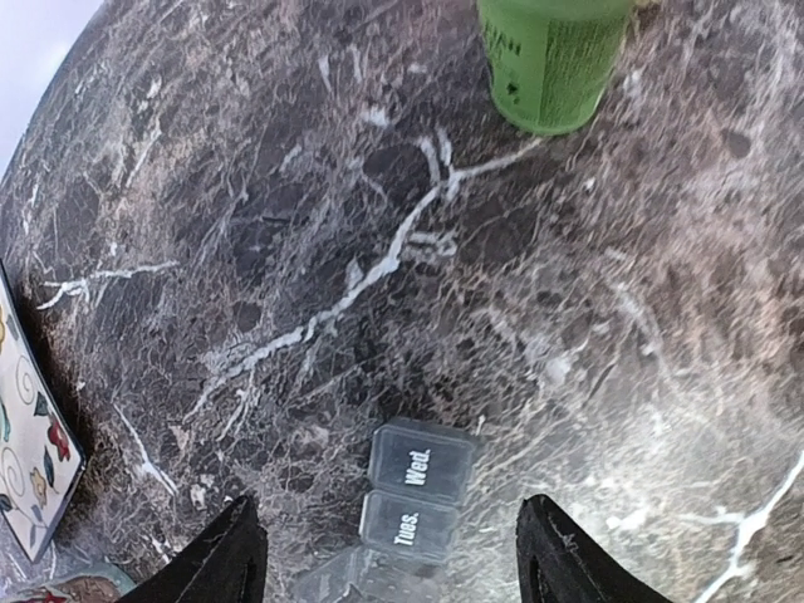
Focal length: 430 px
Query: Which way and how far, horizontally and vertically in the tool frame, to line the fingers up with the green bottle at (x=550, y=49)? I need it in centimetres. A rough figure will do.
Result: 5 cm right, then 11 cm up
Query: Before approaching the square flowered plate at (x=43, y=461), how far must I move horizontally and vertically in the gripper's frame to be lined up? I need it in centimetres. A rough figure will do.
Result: 28 cm left, then 13 cm down
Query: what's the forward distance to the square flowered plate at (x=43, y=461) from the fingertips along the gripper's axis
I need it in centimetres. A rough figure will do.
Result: ~11 cm
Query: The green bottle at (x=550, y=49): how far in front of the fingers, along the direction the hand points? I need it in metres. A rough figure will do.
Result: ~0.06 m
